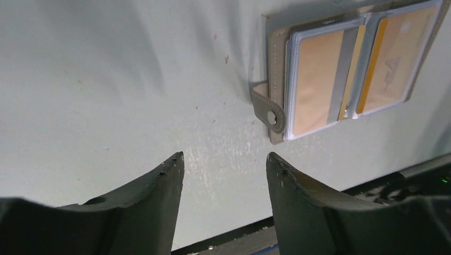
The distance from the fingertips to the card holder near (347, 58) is 4.8 inches.
